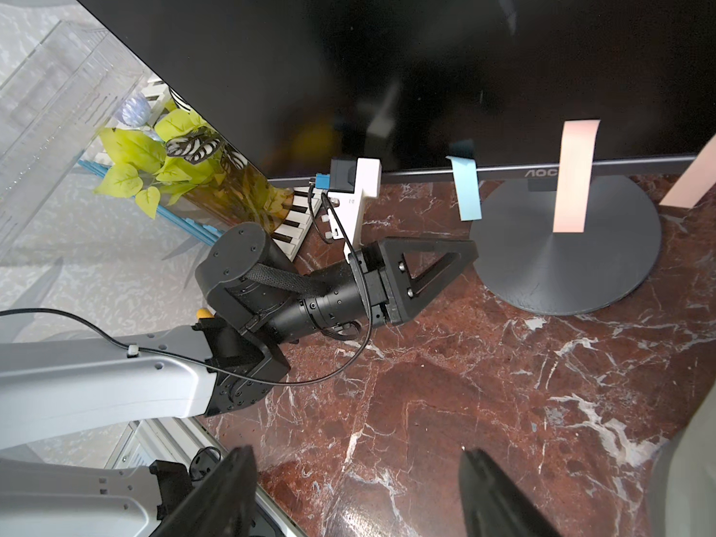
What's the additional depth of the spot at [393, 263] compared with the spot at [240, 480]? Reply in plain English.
Roughly 18.2 cm farther from the camera.
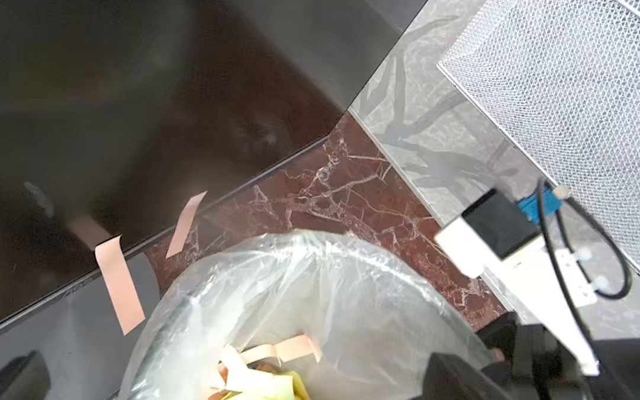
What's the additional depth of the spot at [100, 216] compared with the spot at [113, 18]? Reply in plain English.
Roughly 10.2 cm farther from the camera.
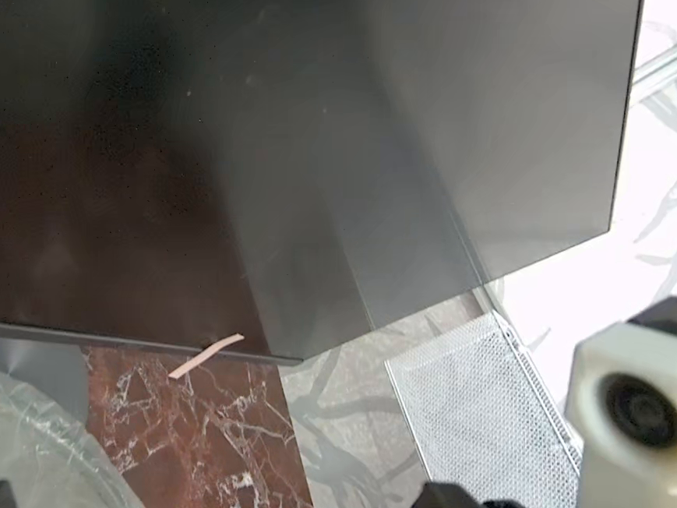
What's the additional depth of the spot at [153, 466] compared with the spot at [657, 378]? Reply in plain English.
Roughly 44.4 cm farther from the camera.
